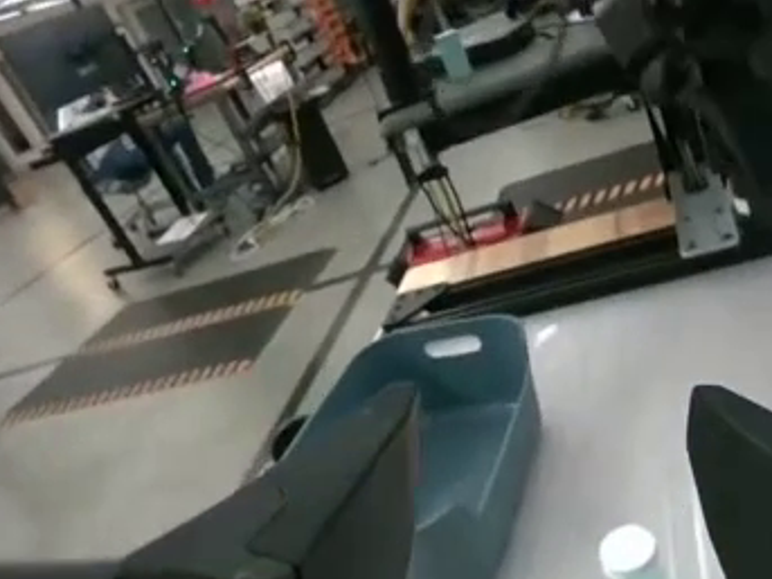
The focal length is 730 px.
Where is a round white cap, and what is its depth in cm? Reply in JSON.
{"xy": [629, 546], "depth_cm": 33.3}
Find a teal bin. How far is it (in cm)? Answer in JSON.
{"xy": [464, 359], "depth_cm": 55.0}
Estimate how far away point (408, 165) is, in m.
1.036
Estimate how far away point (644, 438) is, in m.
0.478
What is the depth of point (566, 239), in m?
0.773
